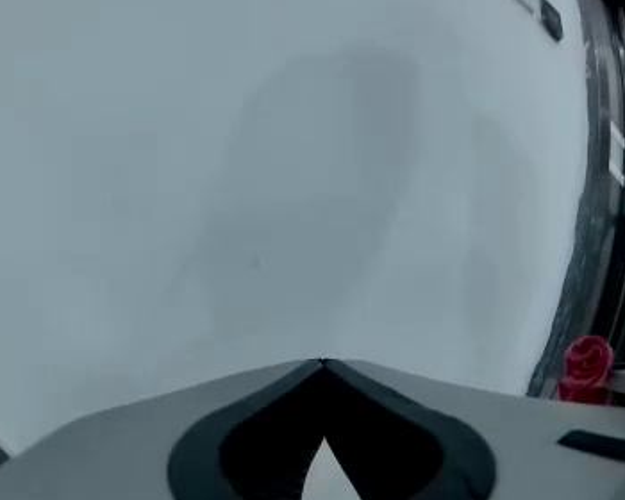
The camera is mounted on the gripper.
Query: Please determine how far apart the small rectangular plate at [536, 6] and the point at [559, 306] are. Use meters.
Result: ~0.646 meters
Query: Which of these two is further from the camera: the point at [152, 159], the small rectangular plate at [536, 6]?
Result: The small rectangular plate at [536, 6]
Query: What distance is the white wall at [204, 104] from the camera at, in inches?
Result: ~10.1 inches
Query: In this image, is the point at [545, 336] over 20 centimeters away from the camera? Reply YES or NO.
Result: YES
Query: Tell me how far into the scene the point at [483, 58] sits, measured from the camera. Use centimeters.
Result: ~32.2 centimeters
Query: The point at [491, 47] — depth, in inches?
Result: ~12.7 inches
